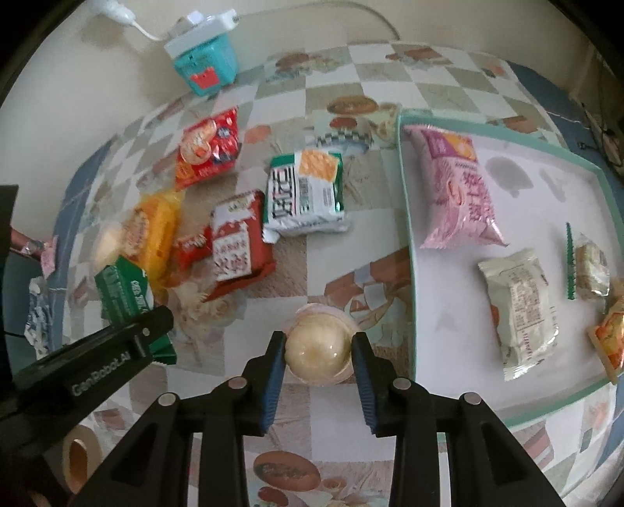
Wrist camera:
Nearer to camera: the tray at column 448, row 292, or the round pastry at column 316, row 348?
The round pastry
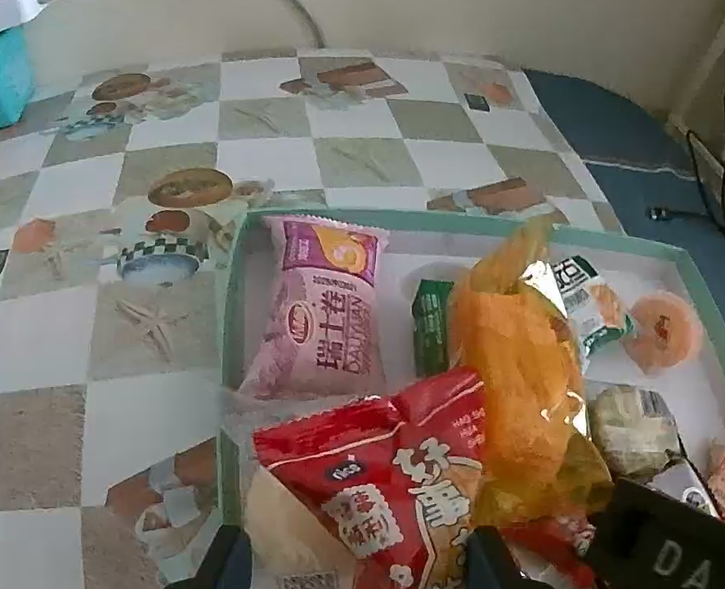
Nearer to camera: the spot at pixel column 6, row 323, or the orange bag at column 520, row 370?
The orange bag at column 520, row 370
